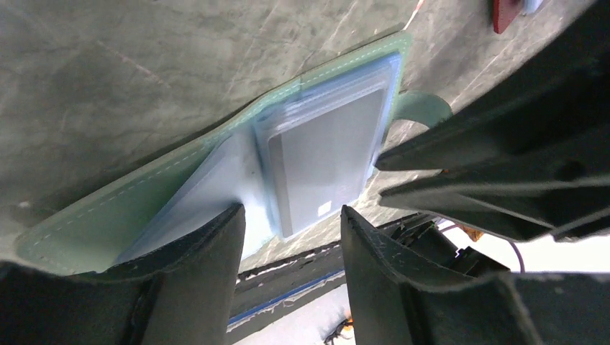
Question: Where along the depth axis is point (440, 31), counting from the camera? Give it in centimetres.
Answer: About 15.9cm

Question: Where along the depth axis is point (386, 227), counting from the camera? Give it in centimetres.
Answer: About 38.6cm

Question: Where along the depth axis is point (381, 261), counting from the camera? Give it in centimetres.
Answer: About 8.1cm

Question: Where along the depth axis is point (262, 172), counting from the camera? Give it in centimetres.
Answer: About 13.6cm

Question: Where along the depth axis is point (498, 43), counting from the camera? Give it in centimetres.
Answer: About 21.6cm

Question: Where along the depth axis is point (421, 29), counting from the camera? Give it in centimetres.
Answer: About 14.7cm

